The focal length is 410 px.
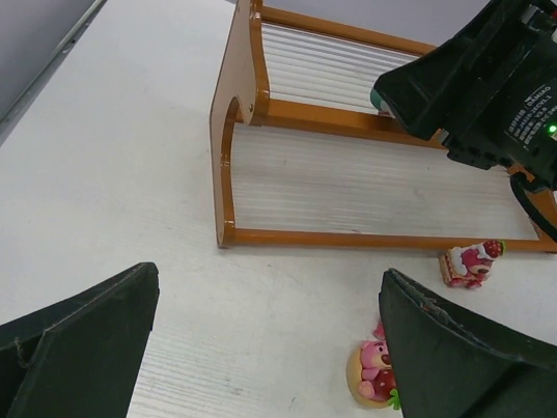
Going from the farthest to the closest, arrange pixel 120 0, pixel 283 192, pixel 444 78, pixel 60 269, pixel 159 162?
pixel 120 0 > pixel 283 192 > pixel 159 162 > pixel 60 269 > pixel 444 78

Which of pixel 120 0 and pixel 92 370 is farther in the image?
pixel 120 0

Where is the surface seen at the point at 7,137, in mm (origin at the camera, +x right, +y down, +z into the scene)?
(-276, -73, 416)

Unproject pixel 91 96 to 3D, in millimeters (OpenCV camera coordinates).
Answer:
(-215, -129, 474)

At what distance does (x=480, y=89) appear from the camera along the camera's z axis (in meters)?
0.25

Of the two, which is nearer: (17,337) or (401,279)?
(17,337)

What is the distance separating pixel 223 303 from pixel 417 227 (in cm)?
27.7

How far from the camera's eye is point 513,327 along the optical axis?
1.601 feet

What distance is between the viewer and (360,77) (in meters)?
0.40

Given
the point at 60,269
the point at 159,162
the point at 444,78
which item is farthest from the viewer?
the point at 159,162

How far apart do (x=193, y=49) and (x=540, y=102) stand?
0.46 metres

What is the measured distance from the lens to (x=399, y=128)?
0.36 m

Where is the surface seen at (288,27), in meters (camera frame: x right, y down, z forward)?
(0.010, -0.174, 0.399)

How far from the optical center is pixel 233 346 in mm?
373

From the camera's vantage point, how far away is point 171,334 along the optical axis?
0.36 metres

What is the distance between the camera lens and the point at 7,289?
0.34 metres

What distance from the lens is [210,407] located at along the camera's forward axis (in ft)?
1.11

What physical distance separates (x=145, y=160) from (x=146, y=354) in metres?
0.21

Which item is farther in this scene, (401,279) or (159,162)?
(159,162)

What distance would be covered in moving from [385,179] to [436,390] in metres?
0.48

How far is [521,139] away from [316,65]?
21.1 cm

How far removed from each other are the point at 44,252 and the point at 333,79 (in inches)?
12.22

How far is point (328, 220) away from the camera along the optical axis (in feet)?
1.59
